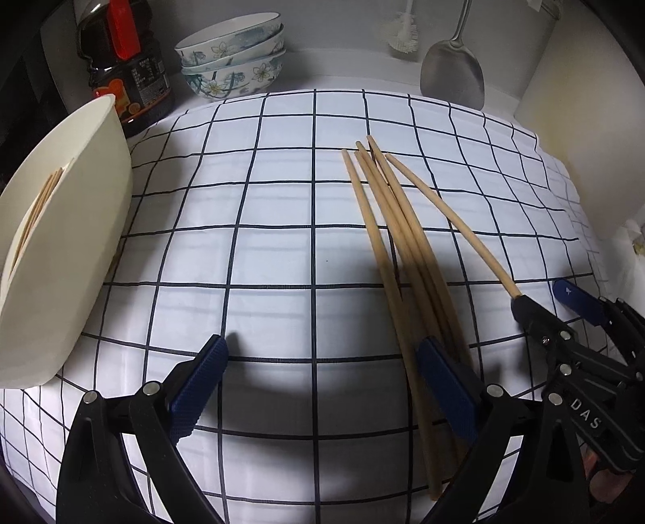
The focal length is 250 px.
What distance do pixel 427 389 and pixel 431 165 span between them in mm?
170

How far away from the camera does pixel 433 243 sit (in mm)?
146

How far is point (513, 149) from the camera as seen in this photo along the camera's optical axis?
0.197 m

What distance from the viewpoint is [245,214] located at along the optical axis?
150 mm

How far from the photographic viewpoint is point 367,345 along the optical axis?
11.9 cm

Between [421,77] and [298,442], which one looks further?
[421,77]

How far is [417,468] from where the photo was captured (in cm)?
8.8

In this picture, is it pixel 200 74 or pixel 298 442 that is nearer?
pixel 298 442

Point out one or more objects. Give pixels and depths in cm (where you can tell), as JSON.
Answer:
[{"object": "metal spatula", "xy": [451, 68]}, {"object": "checked cloth", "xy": [274, 241], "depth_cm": 14.2}, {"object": "white brush", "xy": [403, 28]}, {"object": "cream tray", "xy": [68, 250]}, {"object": "soy sauce bottle", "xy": [120, 68]}]

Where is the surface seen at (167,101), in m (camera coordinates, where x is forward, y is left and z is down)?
(0.213, 0.197, -0.213)

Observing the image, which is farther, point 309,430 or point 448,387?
point 309,430

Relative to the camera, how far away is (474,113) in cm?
19.5

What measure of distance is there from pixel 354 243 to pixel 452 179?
0.111 metres

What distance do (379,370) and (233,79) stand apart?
26.6cm

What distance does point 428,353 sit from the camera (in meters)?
0.099

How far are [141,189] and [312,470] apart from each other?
230 mm

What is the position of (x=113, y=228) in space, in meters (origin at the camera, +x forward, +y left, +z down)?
(0.118, 0.138, -0.027)

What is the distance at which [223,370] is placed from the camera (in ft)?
0.340
